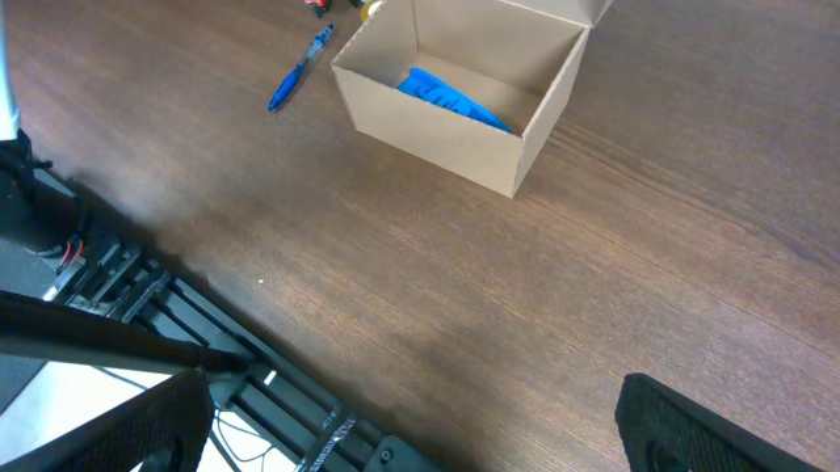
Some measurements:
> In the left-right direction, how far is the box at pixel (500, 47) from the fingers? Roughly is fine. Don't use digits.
right nine centimetres
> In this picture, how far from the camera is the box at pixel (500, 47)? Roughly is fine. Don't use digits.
forty-five centimetres
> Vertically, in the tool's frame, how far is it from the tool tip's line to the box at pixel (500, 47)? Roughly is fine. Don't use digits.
up six centimetres
